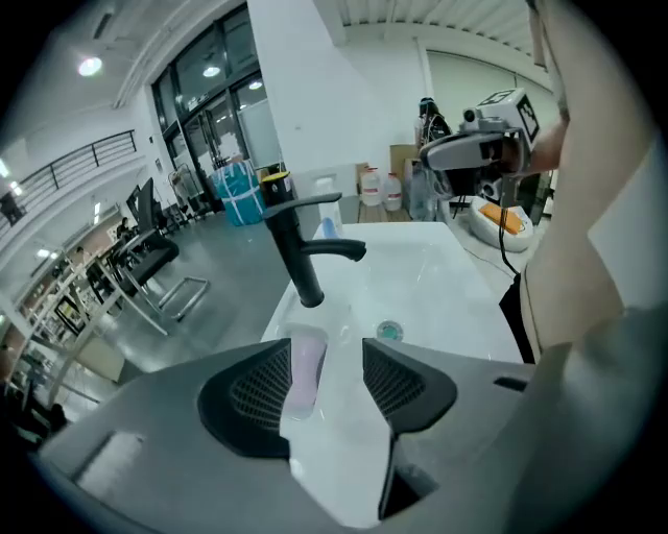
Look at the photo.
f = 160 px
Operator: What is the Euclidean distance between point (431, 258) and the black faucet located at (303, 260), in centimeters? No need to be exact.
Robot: approx 31 centimeters
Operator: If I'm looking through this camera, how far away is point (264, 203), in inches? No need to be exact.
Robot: Maybe 88 inches.
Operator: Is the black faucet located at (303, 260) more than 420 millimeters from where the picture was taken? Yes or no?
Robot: No
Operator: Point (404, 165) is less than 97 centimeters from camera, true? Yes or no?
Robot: No
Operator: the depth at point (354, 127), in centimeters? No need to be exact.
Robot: It's roughly 187 centimeters from the lens.
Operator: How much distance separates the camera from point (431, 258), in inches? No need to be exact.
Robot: It's roughly 14 inches from the lens.
